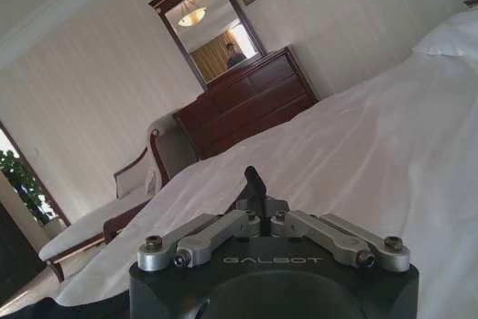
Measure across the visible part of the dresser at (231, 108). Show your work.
Real size ≈ 114.3 cm
Opposite edges: (184, 131), (302, 75)
Size in the image = √((302 − 184)² + (131 − 75)²) = 131 px
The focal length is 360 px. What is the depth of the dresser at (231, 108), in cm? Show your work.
Distance from the camera = focal length × real size ÷ size in the image = 360 × 114.3 ÷ 131 = 314.1 cm
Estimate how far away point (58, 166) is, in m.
4.11
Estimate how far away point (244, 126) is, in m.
3.07
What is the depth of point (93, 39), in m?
3.65
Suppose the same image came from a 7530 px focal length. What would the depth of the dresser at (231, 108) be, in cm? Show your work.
Distance from the camera = focal length × real size ÷ size in the image = 7530 × 114.3 ÷ 131 = 6570.1 cm
